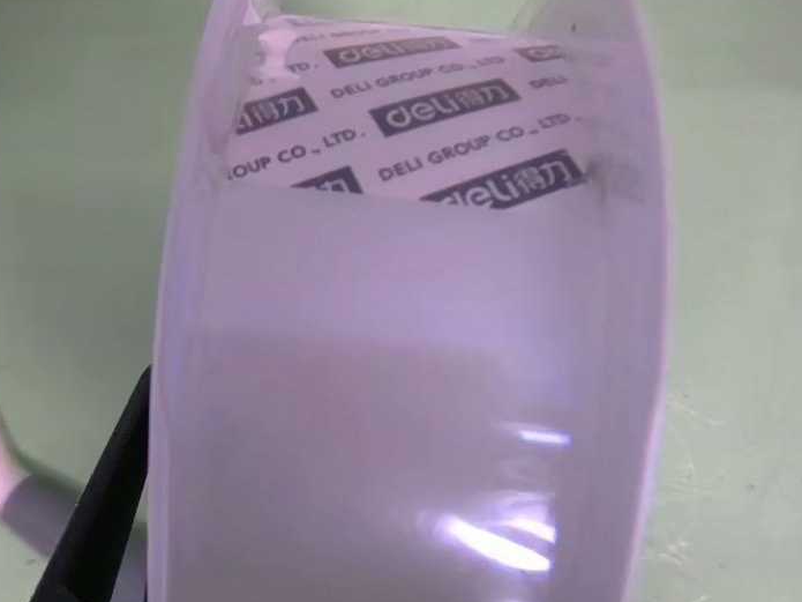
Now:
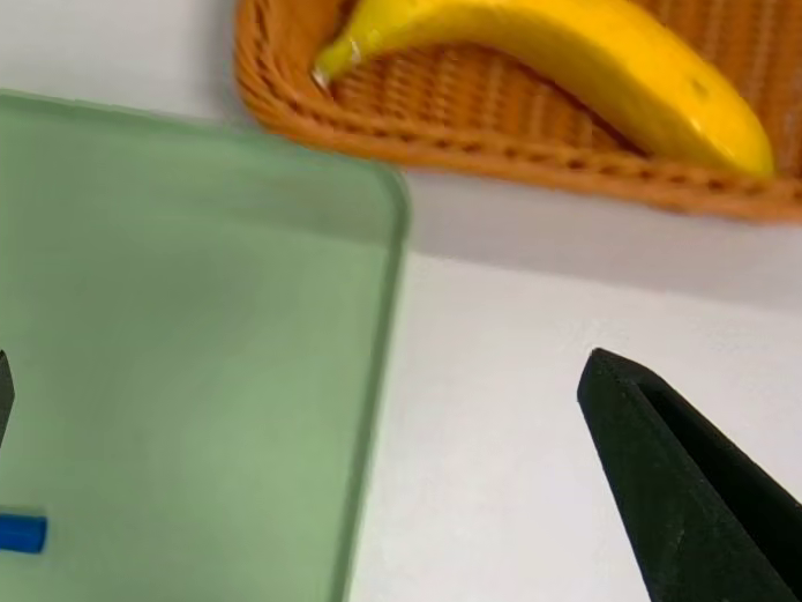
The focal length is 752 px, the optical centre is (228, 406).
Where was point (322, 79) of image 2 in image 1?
out of view
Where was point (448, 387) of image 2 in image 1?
out of view
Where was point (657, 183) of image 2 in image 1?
out of view
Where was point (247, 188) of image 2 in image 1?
out of view
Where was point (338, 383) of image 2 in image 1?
out of view
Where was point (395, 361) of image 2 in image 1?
out of view
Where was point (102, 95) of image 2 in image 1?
out of view
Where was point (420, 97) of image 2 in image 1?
out of view
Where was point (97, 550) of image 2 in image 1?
out of view
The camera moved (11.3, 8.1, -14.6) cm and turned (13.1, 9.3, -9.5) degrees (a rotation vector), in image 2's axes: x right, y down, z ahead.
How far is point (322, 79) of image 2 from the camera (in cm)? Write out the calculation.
Same point in image 1: out of view, so can't triangulate
Depth by eye ~ 33.4 cm
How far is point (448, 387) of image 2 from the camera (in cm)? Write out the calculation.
Same point in image 1: out of view, so can't triangulate
Depth by eye ~ 35.2 cm
